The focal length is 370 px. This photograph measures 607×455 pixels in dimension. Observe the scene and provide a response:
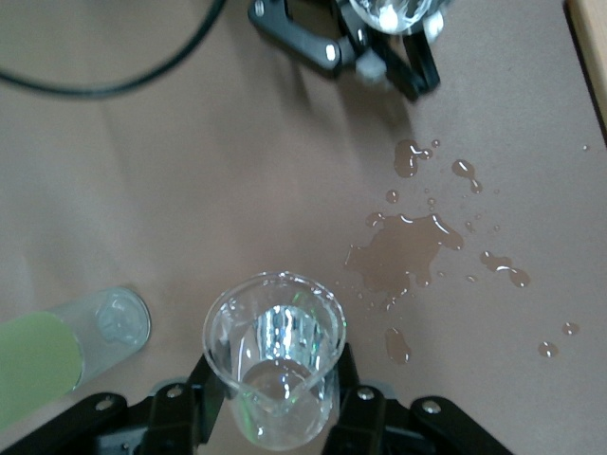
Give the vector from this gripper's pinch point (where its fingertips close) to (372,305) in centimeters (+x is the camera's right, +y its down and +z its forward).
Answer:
(6.6, 0.4, 14.2)

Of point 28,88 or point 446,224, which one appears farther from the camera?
point 28,88

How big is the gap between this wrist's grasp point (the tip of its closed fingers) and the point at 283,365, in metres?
0.006

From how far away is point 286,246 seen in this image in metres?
0.320

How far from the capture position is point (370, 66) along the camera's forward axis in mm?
239

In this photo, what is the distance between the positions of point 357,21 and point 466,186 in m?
0.145

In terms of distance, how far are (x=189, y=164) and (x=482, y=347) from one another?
0.962 ft

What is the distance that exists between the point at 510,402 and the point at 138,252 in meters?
0.354

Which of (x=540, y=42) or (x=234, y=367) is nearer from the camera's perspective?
(x=234, y=367)

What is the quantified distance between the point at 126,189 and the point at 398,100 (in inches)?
10.45

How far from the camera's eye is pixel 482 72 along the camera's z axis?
0.865ft

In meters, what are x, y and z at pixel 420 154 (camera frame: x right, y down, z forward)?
(0.088, -0.057, 0.282)

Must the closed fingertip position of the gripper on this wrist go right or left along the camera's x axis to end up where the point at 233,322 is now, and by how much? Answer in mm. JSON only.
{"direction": "left", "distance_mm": 27}

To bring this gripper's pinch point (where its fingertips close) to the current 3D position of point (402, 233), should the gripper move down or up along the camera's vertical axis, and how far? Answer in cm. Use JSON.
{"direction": "up", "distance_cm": 5.6}

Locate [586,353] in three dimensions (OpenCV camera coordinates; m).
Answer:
(0.206, 0.091, 0.267)

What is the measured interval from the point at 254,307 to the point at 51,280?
0.320 m

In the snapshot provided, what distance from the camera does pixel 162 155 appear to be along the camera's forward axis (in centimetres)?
34.3

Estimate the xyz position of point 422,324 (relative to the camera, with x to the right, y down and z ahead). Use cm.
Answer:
(9.4, 7.8, 29.7)

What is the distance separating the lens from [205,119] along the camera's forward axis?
12.86 inches

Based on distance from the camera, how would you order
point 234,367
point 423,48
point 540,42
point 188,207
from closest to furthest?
1. point 234,367
2. point 423,48
3. point 540,42
4. point 188,207

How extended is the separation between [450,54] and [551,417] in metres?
0.285

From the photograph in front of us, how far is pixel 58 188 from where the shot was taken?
0.380 m

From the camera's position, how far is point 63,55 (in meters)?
0.359

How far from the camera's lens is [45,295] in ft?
1.317

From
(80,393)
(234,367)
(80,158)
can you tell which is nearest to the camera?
(234,367)

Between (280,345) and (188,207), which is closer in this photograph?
(280,345)

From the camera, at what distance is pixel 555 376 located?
0.900ft
